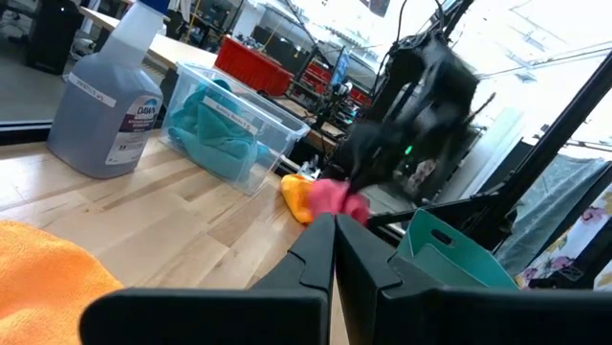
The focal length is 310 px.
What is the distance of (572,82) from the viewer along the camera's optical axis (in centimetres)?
382.6

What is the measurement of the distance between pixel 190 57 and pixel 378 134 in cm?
170.1

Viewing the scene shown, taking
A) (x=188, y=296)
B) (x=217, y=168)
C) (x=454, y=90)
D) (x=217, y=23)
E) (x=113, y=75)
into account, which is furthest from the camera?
(x=217, y=23)

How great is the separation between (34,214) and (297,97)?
9.035 feet

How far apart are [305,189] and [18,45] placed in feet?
12.444

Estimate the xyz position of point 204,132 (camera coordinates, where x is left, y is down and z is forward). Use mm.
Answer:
(190, -77, 565)

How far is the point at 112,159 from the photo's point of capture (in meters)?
0.386

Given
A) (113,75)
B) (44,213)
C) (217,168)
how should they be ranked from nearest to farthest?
(44,213) < (113,75) < (217,168)

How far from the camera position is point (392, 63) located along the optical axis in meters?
0.696

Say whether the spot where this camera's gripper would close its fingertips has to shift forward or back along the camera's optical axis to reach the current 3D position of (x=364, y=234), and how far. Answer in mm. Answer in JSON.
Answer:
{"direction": "back", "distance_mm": 24}

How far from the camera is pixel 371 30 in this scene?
15.824ft

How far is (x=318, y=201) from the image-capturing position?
590 mm

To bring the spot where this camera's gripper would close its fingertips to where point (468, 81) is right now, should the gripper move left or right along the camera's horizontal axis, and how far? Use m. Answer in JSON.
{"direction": "right", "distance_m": 0.233}

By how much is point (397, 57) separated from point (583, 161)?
2.804 metres

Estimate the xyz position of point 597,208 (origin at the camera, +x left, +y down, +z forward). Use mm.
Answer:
(-2041, 235, 2165)

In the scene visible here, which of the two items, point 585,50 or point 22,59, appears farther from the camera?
point 585,50

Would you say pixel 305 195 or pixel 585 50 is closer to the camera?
pixel 305 195

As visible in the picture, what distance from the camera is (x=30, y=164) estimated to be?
0.347 meters

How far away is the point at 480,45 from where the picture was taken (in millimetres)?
4665

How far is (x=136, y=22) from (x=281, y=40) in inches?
187.74

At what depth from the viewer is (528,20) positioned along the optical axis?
3854 millimetres

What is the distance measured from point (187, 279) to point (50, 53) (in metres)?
3.397

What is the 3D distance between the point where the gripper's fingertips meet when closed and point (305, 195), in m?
0.520

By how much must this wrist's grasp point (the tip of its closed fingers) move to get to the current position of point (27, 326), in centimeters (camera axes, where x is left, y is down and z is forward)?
(20.0, 8.3, 9.8)

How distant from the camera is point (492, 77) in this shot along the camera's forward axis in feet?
16.277

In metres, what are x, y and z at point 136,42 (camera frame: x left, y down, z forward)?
(0.201, -0.154, 0.358)

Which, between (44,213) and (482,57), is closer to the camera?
(44,213)
